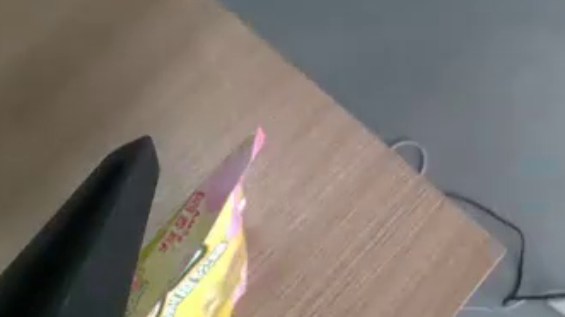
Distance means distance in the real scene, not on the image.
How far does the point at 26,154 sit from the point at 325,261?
0.721 feet

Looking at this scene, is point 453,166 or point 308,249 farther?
point 453,166

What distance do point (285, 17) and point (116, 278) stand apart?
4.040 feet

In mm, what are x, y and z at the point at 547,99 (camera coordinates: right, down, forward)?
(610, -136, 1257)

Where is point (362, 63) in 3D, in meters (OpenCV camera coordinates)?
(0.180, -0.212, 1.263)

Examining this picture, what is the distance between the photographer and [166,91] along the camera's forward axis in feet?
1.37

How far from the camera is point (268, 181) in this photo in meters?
0.40

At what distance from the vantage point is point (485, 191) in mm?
1194

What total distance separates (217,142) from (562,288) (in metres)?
1.03

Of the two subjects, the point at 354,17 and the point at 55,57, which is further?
the point at 354,17

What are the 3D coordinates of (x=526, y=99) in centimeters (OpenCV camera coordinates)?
(56.0, -13.5, 125.5)

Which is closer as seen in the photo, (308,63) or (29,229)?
(29,229)

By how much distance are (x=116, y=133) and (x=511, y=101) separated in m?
1.07

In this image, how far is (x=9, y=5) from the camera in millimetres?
431

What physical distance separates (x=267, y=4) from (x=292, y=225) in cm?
98.2

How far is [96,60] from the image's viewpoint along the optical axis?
422 mm

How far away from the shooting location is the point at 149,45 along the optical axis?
427 millimetres

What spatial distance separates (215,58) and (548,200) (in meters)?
1.01

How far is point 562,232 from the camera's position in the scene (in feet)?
3.88

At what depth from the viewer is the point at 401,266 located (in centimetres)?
38.9

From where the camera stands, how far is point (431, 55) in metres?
1.27
